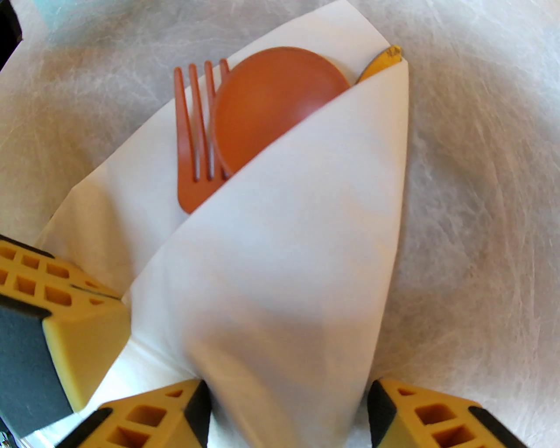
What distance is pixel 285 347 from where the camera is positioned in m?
0.08

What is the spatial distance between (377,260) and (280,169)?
3.7 centimetres

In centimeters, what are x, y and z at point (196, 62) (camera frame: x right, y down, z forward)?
(-3.2, -6.6, 8.8)

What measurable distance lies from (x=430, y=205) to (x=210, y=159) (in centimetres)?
7.1

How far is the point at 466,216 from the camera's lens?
8.6cm

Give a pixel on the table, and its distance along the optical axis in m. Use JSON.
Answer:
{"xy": [481, 219], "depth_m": 0.086}

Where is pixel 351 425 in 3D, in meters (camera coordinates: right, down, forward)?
(0.026, 0.070, 0.093)

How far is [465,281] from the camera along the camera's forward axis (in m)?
0.09

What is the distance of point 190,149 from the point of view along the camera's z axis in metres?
0.09

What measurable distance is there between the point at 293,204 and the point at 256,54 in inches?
1.95

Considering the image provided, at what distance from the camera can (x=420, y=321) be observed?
0.294 feet

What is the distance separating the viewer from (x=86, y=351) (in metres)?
0.06

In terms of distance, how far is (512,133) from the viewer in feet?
0.27

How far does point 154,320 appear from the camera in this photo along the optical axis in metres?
0.09

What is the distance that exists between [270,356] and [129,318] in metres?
0.05
